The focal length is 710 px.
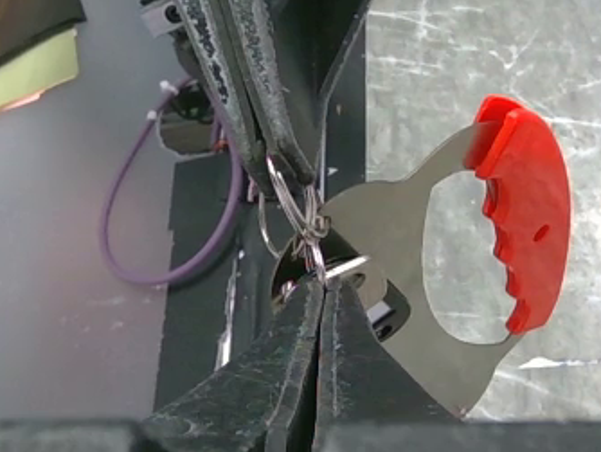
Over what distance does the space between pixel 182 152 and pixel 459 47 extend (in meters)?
0.251

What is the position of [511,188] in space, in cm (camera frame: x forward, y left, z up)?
(18.3, -5.6, 1.0)

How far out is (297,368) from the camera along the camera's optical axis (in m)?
0.095

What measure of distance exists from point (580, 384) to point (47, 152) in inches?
19.82

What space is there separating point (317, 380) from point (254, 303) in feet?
1.438

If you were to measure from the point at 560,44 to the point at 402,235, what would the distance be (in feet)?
1.432

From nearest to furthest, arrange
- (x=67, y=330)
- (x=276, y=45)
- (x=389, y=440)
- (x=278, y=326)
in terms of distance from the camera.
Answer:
1. (x=389, y=440)
2. (x=278, y=326)
3. (x=276, y=45)
4. (x=67, y=330)

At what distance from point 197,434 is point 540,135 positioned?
135 mm

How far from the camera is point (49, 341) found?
0.574 metres

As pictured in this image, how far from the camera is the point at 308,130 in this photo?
148 millimetres

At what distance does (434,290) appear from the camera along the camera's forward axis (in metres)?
0.490

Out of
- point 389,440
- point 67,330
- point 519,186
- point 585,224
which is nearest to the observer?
point 389,440

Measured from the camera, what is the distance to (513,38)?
0.564 metres

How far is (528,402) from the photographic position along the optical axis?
17.20 inches

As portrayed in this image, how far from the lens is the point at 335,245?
0.542ft

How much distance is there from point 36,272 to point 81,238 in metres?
0.047

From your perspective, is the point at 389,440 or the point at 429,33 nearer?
the point at 389,440

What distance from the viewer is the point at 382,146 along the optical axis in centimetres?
55.9

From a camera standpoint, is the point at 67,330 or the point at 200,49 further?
the point at 67,330

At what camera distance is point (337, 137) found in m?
0.579

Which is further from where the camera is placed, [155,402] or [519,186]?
[155,402]

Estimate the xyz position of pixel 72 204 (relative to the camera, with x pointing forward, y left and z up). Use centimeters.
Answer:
(63.3, 19.8, 1.9)

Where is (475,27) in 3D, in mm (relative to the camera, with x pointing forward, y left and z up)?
(581, -148, 167)
